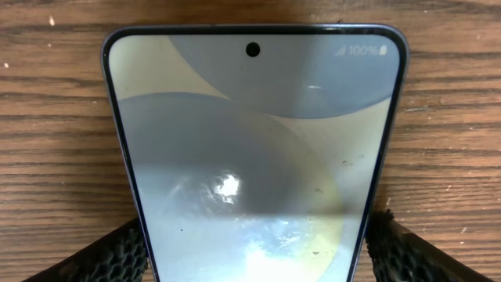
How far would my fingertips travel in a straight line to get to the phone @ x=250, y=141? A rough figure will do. ~4 centimetres.
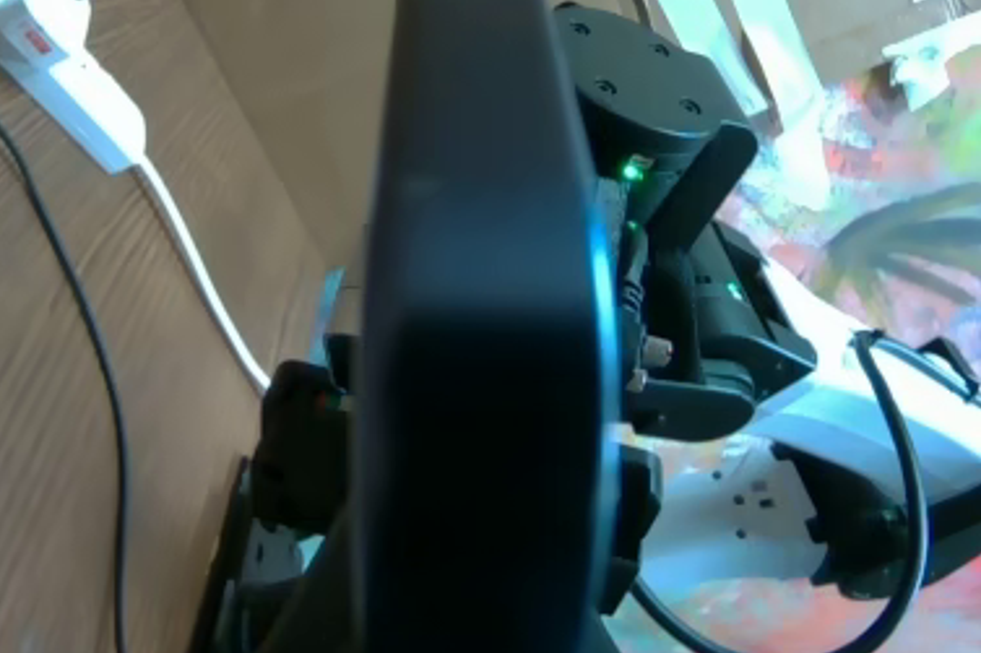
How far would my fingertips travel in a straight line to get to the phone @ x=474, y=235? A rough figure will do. ~5 centimetres.
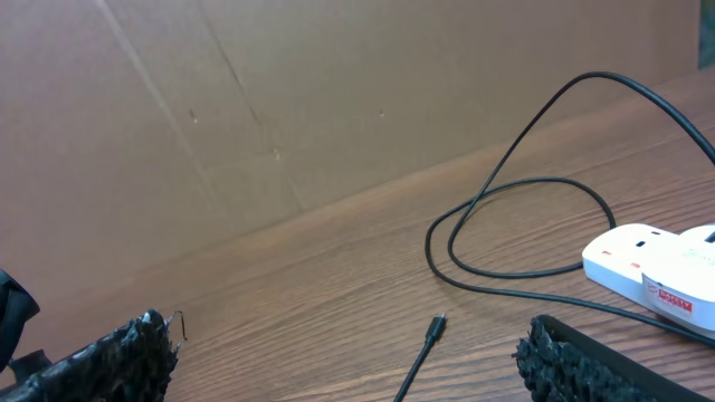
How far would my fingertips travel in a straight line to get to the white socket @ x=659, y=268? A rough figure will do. ~25 centimetres.
